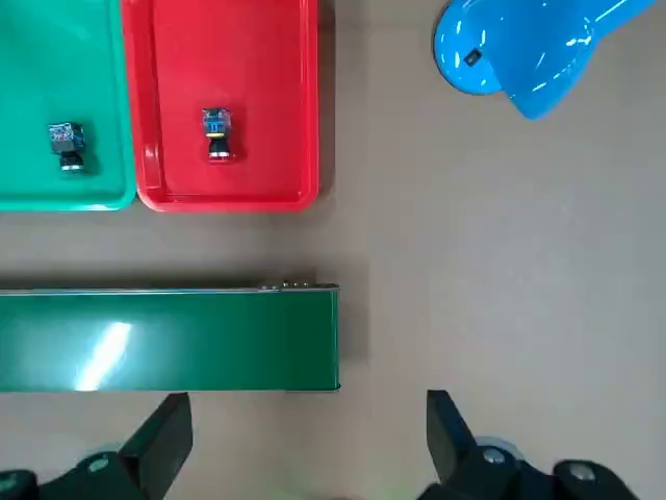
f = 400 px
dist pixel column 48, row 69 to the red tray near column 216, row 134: 0.270m
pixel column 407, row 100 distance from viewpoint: 0.582m
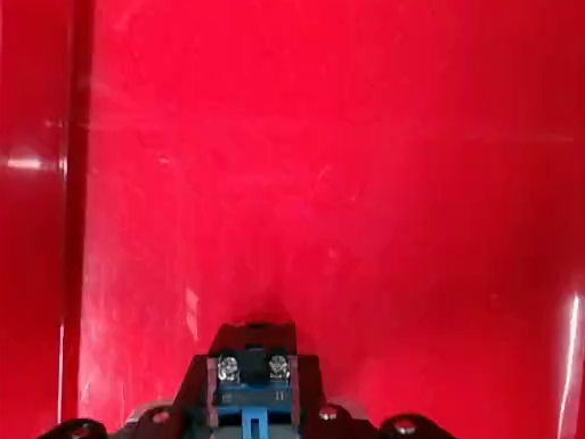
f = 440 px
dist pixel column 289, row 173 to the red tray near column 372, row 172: 0.032m
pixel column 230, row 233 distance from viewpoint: 0.173m
